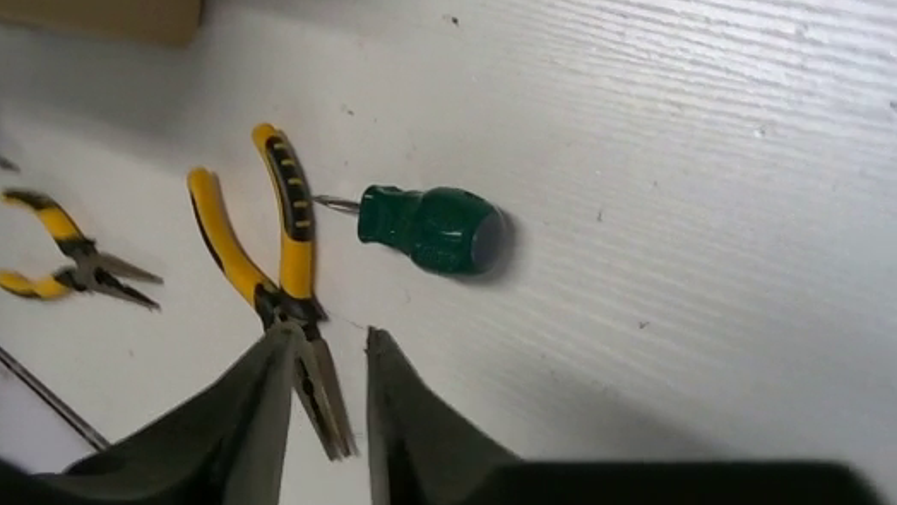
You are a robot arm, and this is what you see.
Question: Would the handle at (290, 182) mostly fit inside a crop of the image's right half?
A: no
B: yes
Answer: A

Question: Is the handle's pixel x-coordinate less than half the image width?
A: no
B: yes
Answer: B

